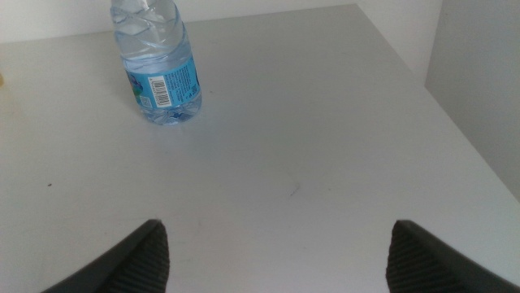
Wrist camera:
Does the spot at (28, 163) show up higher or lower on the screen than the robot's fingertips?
higher
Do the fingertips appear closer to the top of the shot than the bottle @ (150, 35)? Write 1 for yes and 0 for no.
0
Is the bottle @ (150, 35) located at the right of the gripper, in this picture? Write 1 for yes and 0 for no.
0
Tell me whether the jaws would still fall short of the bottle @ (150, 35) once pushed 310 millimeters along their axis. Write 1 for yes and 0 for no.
0
